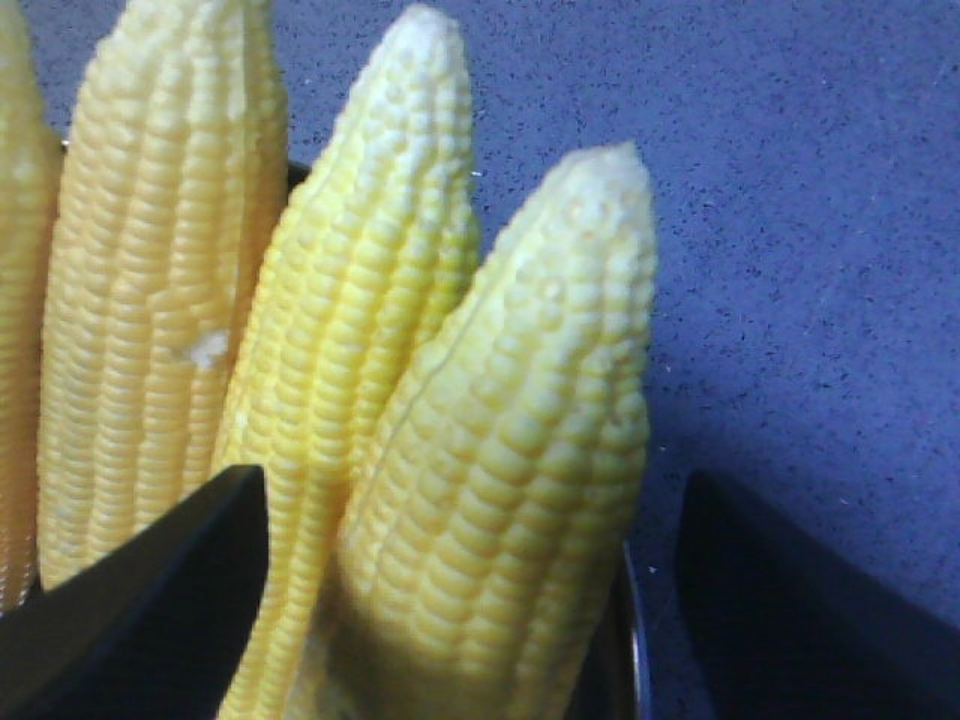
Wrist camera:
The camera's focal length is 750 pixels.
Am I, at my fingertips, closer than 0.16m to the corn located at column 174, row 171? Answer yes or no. Yes
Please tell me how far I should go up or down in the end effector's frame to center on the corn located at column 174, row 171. Up: 0.050m
